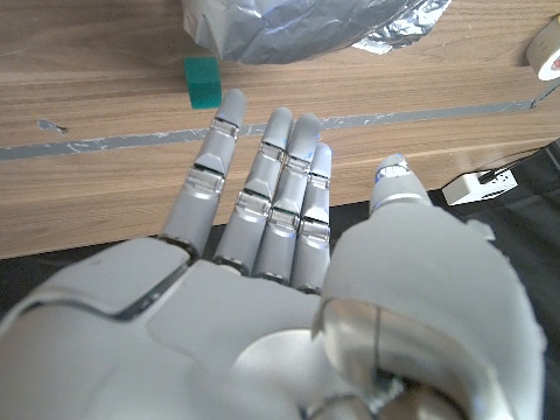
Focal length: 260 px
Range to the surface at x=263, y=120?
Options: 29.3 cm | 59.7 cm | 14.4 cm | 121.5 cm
29.3 cm
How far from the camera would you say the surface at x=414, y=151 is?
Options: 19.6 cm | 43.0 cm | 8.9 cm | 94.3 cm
43.0 cm
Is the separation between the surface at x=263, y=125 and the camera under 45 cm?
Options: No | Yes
Yes
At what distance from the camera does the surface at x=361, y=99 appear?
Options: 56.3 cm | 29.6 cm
29.6 cm
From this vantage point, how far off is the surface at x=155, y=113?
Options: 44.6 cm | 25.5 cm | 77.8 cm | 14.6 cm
25.5 cm
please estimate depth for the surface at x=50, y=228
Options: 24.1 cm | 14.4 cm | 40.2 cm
40.2 cm
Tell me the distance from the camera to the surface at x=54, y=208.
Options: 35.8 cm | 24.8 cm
35.8 cm
